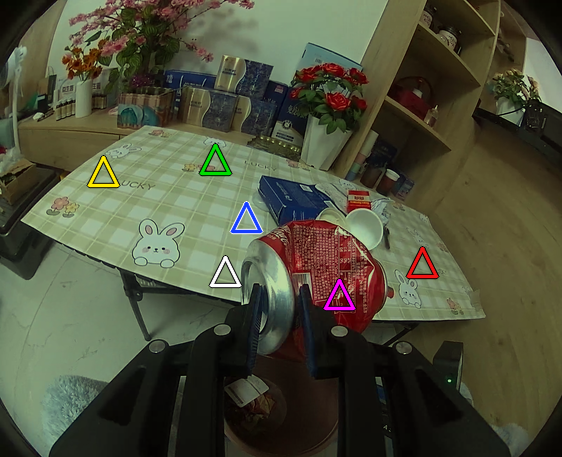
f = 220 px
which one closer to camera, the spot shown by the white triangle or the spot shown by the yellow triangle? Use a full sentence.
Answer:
Weighing the spot shown by the white triangle against the spot shown by the yellow triangle for camera distance, the nearer is the spot shown by the white triangle.
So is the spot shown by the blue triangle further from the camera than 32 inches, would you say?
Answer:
no
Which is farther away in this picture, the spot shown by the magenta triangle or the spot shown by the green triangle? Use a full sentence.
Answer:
Ranking the spot shown by the magenta triangle and the spot shown by the green triangle by depth, the farther comes out as the spot shown by the green triangle.
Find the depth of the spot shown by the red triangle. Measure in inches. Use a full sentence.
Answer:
Relative to the camera, the spot shown by the red triangle sits at a depth of 19.8 inches.
